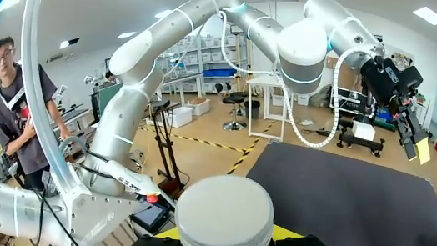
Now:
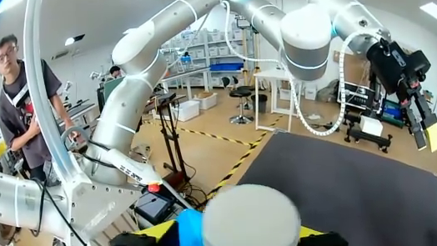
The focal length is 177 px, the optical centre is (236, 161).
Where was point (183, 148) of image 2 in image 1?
[177, 154]
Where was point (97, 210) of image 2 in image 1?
[96, 220]
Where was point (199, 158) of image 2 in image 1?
[193, 164]
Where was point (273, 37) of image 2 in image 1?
[270, 50]
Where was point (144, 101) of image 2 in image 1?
[141, 112]
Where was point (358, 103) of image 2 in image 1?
[350, 108]
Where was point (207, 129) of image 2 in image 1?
[200, 136]
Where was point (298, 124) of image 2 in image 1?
[290, 131]
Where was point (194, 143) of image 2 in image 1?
[188, 149]
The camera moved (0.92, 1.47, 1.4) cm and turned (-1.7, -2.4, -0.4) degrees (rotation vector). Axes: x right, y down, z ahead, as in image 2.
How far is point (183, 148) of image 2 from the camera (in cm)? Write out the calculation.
Match in image 1: (177, 154)
Lens distortion: small
With the camera's turn undone = (177, 154) rotated by (1.7, 2.4, 0.4) degrees = (185, 148)
Disparity in x = 185 − 183 = 2 px, too small to triangulate
Depth ≈ 197.0 cm
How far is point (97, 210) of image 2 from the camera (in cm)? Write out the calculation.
Match in image 1: (96, 220)
Lens distortion: too large to triangulate
Depth ≈ 31.6 cm
